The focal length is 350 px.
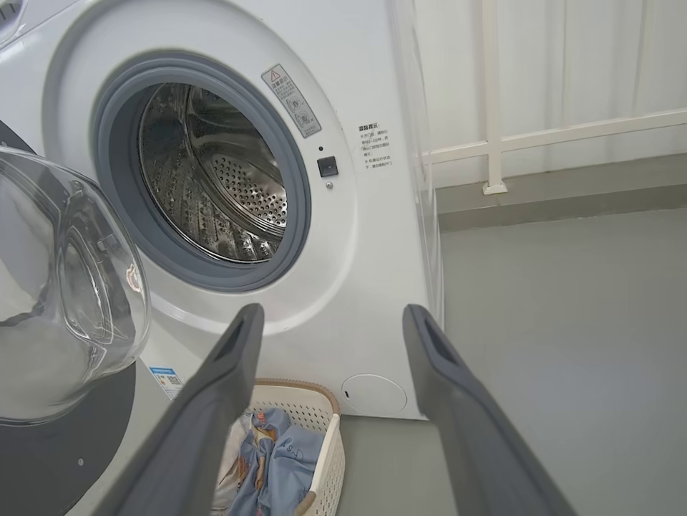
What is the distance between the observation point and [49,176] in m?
0.318

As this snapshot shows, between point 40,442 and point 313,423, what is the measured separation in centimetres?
36.3

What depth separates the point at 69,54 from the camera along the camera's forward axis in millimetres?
386

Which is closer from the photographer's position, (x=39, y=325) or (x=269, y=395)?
(x=39, y=325)

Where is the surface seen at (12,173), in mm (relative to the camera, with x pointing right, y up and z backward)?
(-298, 77, -287)

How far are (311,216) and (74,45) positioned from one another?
1.136 feet

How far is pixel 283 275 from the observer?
19.53 inches

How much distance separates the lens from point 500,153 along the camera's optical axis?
3.640 ft

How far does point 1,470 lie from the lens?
24.1 centimetres

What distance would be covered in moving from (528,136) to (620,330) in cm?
65.3

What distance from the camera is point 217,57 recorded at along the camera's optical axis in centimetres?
35.9

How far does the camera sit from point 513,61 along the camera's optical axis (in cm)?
100.4

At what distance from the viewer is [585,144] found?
1120 mm

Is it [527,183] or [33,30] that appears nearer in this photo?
[33,30]

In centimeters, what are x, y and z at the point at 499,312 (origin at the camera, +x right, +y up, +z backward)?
(33.5, -11.7, -77.7)

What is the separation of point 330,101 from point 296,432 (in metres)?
0.417

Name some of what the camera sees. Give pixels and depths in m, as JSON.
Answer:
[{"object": "cream basket", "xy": [330, 440], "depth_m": 0.421}, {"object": "light blue clothes", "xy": [273, 458], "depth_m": 0.434}, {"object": "white railing", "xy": [580, 129], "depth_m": 1.045}]

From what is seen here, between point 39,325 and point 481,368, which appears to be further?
point 481,368
